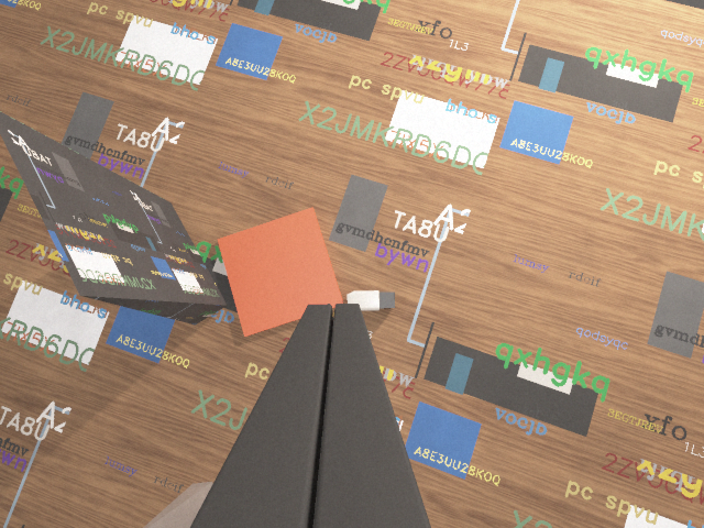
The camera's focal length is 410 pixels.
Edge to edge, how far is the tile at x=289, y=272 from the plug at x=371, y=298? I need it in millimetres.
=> 4 millimeters
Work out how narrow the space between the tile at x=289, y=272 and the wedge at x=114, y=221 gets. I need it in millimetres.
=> 10 millimeters
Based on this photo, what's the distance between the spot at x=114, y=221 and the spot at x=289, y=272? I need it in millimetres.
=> 155 millimeters
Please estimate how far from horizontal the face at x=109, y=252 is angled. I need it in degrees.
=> 90 deg
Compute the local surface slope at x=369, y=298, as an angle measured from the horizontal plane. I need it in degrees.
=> 1 deg
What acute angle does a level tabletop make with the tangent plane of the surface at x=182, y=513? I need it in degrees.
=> 80 deg
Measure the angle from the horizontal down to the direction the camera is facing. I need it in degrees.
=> 82 deg
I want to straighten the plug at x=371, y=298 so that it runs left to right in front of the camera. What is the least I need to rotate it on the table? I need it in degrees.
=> 1 deg
